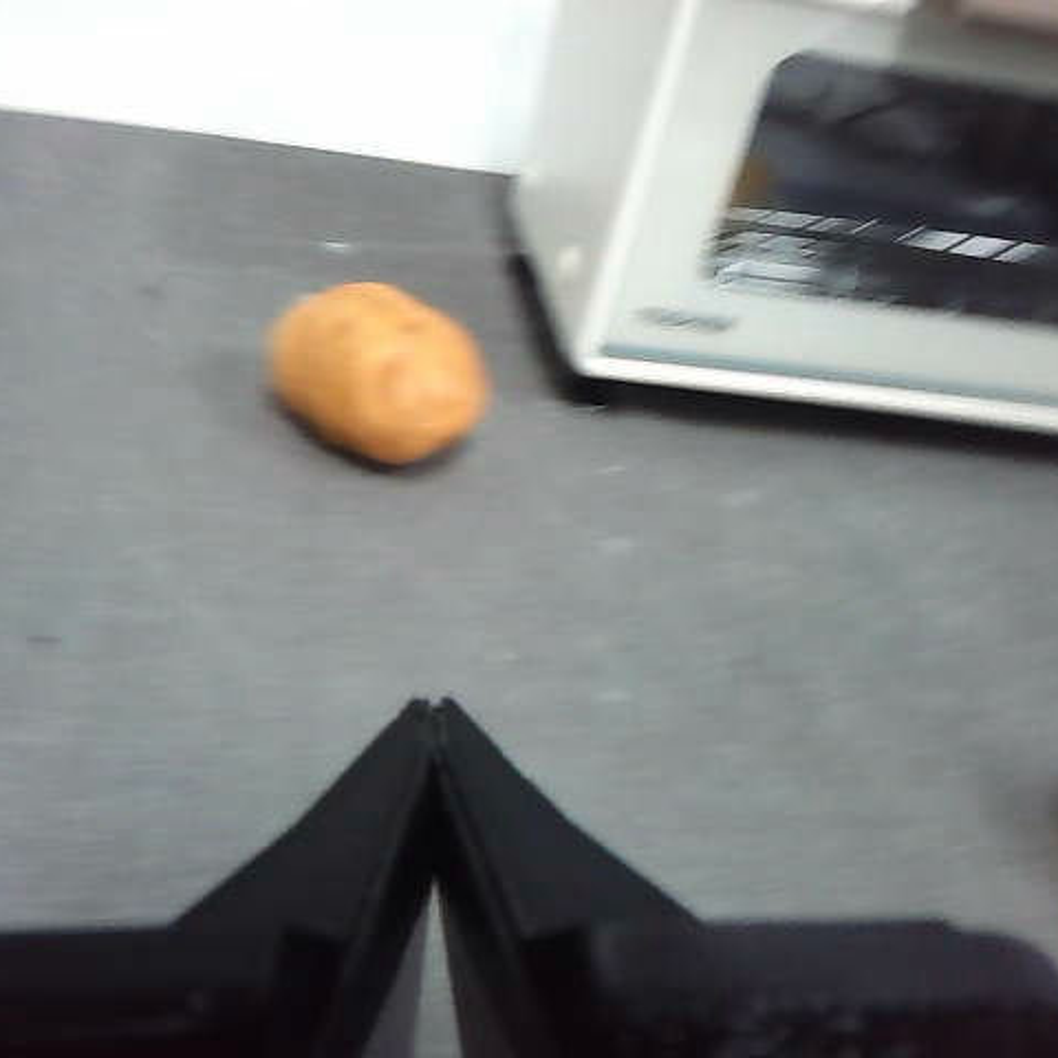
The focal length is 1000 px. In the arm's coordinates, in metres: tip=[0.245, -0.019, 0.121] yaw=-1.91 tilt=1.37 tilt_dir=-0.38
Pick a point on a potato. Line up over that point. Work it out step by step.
Potato: at (373, 364)
Going straight down, the gripper lands: below the image
Gap right in the image ≈ -0.012 m
Gap up in the image ≈ 0.244 m
Image right, in the arm's axes = (cos(yaw), sin(yaw)) = (cos(-1.91), sin(-1.91)) = (-0.333, -0.943)
Image up, in the arm's axes = (-sin(yaw), cos(yaw)) = (0.943, -0.333)
Move = gap right × image right + gap up × image up = -0.012 × (-0.333, -0.943) + 0.244 × (0.943, -0.333) = (0.234, -0.070) m
Target = tip + move = (0.245, -0.019) + (0.234, -0.070) = (0.479, -0.089) m
Distance to move = √(0.234² + (-0.070)²) = 0.244 m
Lined up to begin with (within 0.02 m)? 0.244 ≥ 0.02, so no
